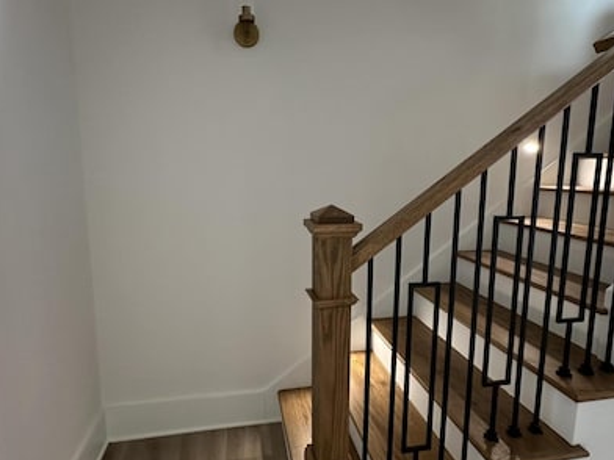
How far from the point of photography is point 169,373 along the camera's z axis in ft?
7.00

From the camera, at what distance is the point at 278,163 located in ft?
6.72

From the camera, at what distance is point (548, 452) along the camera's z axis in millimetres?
1229

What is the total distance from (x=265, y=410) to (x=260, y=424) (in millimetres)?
74

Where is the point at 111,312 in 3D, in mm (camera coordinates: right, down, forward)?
(-950, 401, 2055)

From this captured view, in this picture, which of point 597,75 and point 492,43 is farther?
point 492,43

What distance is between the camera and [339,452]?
45.0 inches

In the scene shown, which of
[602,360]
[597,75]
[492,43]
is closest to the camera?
[597,75]

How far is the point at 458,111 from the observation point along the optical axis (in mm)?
2172

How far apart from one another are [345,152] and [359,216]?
1.14 ft

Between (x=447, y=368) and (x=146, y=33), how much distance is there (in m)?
1.85

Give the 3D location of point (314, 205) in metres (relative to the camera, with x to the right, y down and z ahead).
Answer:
(0.04, -0.13, 2.11)

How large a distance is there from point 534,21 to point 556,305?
1577 millimetres

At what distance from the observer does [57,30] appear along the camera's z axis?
1682mm

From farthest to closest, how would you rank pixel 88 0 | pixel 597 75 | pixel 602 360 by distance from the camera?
pixel 88 0 > pixel 602 360 > pixel 597 75

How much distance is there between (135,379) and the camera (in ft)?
6.93

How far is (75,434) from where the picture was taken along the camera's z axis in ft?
5.73

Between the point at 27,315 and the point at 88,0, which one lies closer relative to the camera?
the point at 27,315

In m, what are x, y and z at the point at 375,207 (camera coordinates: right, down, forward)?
(0.37, -0.12, 2.18)

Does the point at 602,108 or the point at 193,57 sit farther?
the point at 602,108

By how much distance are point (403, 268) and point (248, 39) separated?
1.40m

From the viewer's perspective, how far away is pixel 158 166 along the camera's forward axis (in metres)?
1.97

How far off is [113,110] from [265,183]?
76 centimetres
